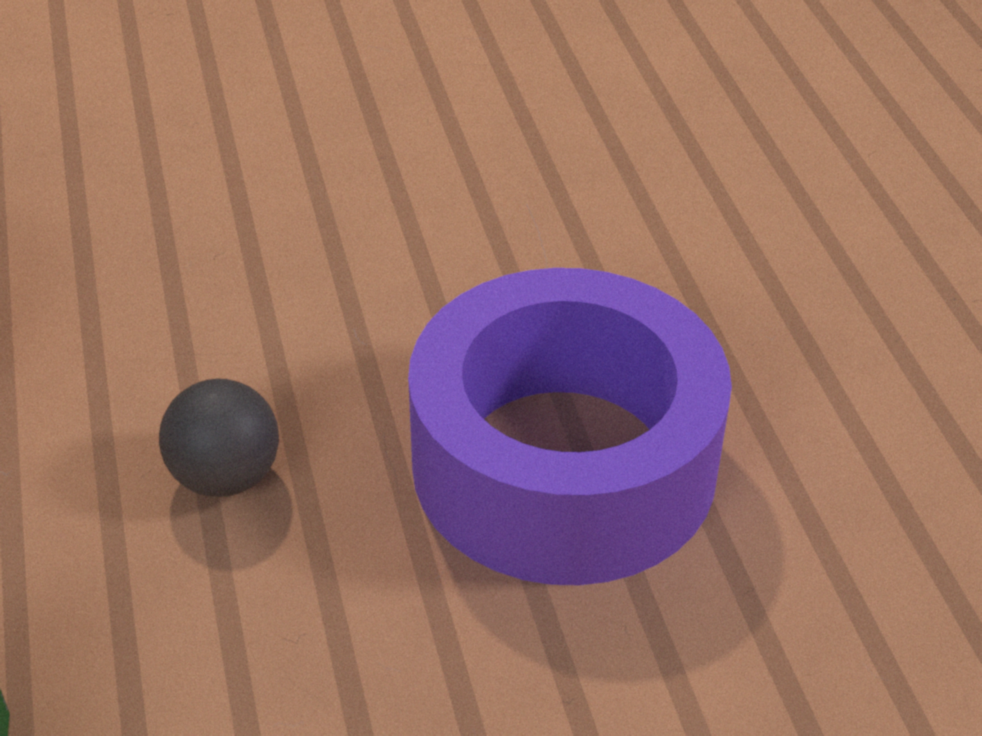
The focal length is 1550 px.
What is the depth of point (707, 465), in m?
0.532
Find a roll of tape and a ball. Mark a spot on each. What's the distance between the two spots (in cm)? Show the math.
Roll of tape: pixel (556, 492), depth ≈ 50.5 cm
Ball: pixel (218, 437), depth ≈ 53.6 cm
Offset across the image ≈ 11.7 cm
Depth offset = 53.6 - 50.5 = 3.1 cm
Distance = sqrt(offset across the image^2 + depth offset^2) = sqrt(11.7^2 + 3.1^2) = 12.1 cm
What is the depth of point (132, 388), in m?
0.605
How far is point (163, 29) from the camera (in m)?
0.790
